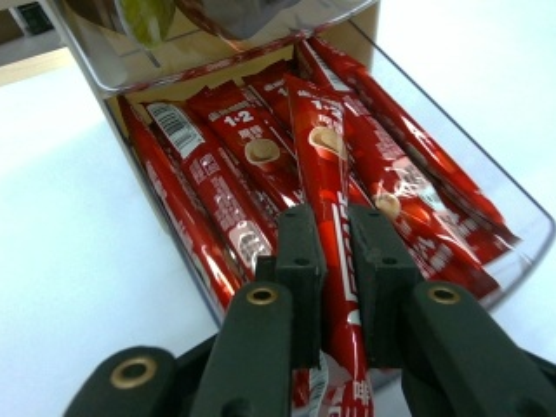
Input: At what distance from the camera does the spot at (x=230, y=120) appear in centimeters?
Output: 17.2cm.
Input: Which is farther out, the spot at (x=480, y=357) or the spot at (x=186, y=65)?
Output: That's the spot at (x=186, y=65).
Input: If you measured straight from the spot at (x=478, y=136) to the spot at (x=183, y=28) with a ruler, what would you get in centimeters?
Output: Just about 20.4cm.
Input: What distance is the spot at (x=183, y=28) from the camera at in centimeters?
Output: 13.4cm from the camera.
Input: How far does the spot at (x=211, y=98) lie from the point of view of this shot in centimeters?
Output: 18.3cm from the camera.
